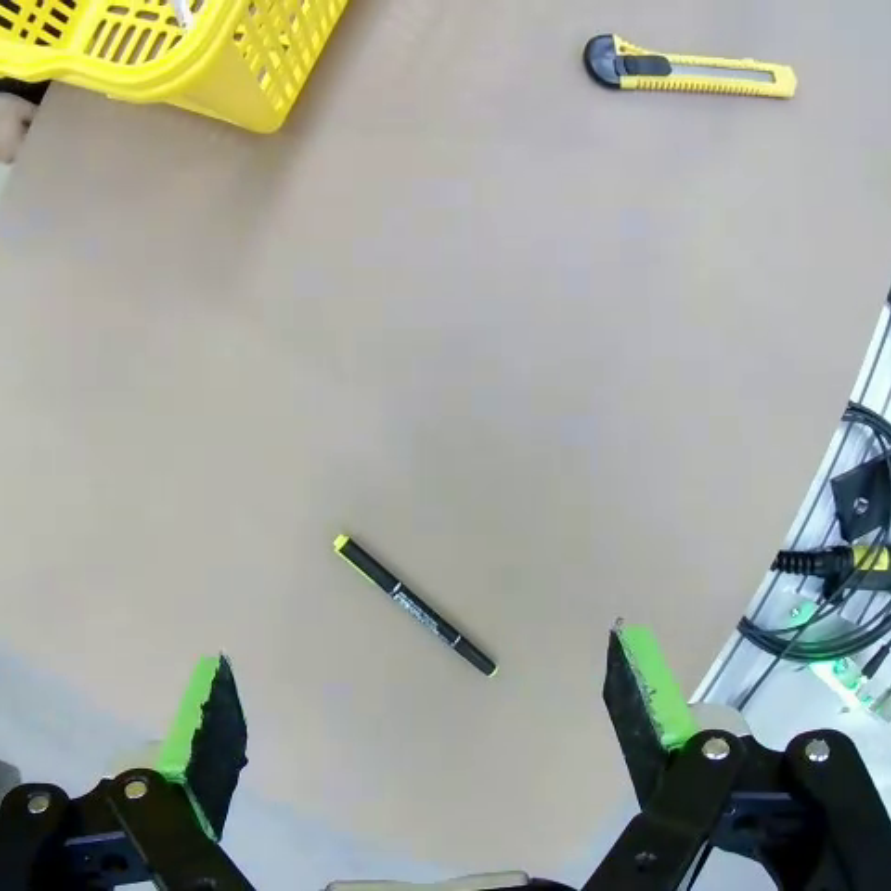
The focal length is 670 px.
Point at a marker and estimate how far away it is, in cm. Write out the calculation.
Location: (342, 546)
Opposite edges: (336, 539), (494, 675)
Size in the image = √((494 - 336)² + (675 - 539)²) = 208 px
Actual size ≈ 13.5 cm
Depth = focal length × actual size / size in the image = 670 × 13.5 / 208 = 43.5 cm
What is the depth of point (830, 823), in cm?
6.6
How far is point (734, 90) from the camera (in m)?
0.34
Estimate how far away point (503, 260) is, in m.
0.38
